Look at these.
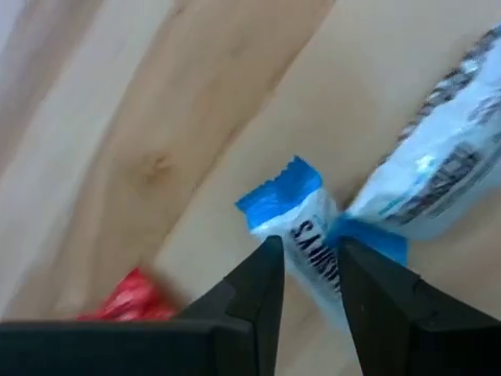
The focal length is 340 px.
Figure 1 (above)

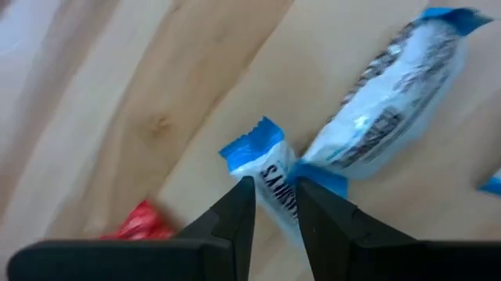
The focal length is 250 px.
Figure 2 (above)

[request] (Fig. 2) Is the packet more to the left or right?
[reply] right
